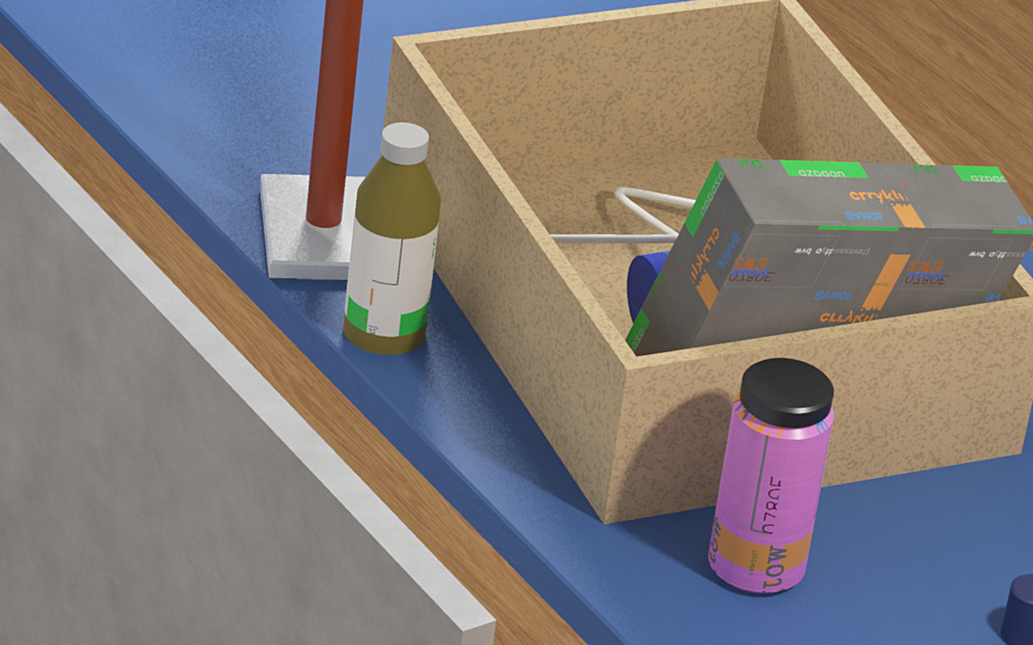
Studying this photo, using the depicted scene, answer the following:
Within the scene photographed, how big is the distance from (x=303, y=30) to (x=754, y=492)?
2.293 ft

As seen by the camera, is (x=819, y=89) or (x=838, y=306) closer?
(x=838, y=306)

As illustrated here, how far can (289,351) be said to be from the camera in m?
4.397

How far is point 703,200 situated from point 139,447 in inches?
17.16

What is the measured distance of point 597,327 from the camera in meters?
2.645

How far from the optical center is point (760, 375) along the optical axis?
2.579 meters

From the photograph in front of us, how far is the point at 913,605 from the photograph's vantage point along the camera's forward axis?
2.644m

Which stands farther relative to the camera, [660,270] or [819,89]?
[819,89]

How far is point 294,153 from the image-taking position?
2994mm

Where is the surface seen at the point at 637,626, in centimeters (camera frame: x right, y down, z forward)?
(7.4, 18.5, 259.8)

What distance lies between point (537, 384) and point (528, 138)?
0.292 metres

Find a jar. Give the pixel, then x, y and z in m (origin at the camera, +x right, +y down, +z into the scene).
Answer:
[771, 476], at (0.155, 0.093, 2.578)

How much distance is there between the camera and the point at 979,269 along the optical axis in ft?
8.860

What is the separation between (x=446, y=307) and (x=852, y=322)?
0.309 meters

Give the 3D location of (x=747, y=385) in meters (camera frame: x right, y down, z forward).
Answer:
(0.140, 0.038, 2.569)

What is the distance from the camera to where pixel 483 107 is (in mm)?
2956

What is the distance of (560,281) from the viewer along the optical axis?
269.0 centimetres

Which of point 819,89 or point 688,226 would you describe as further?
point 819,89
